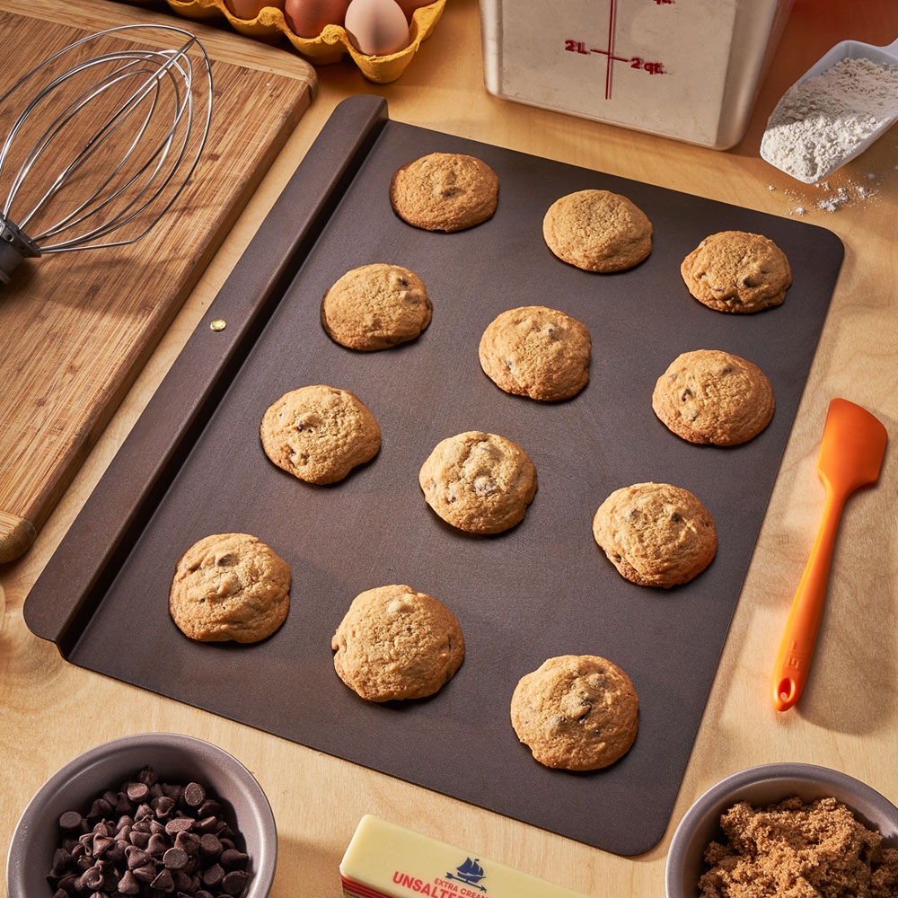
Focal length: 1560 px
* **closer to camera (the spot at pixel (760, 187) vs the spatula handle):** the spatula handle
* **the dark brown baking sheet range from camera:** 85cm
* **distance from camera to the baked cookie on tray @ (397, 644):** 79cm
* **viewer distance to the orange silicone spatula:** 84cm
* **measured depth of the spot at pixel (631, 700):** 78cm
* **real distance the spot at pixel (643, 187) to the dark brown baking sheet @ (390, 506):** 27cm
